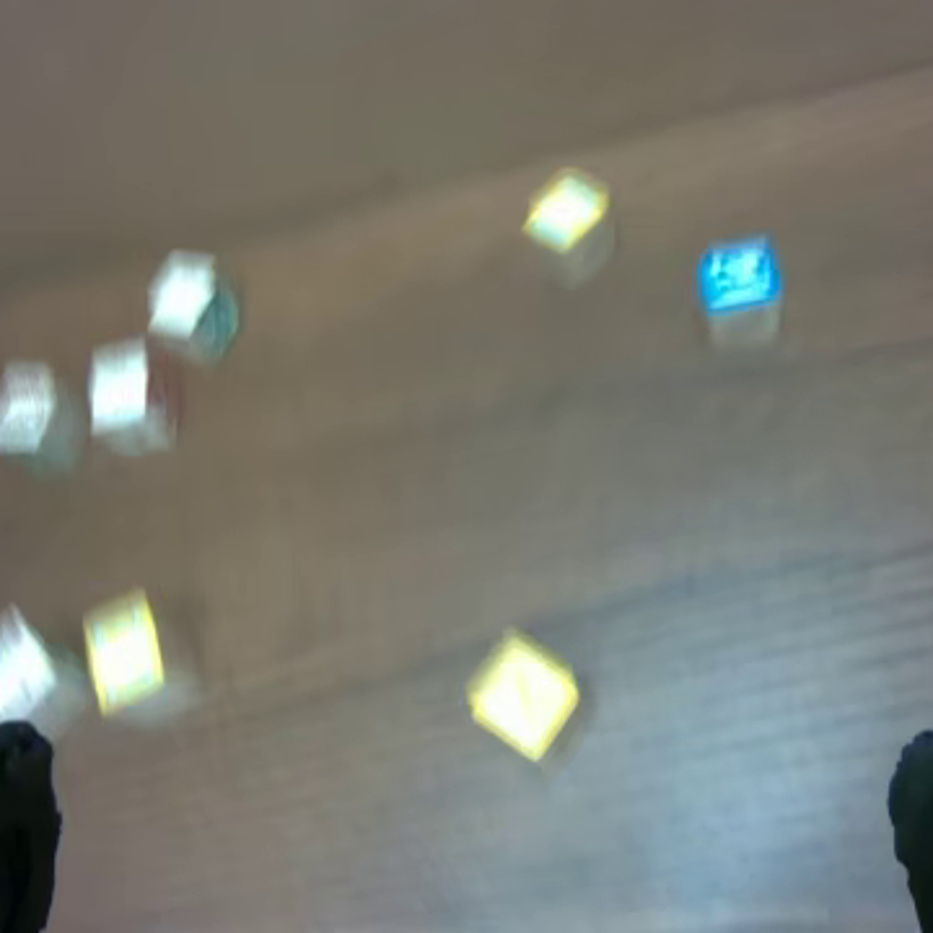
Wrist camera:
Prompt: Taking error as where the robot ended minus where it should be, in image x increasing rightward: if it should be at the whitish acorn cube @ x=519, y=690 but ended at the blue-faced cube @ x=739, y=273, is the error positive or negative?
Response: Positive

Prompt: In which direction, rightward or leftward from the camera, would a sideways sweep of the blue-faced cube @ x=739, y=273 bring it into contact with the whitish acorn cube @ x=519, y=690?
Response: Leftward

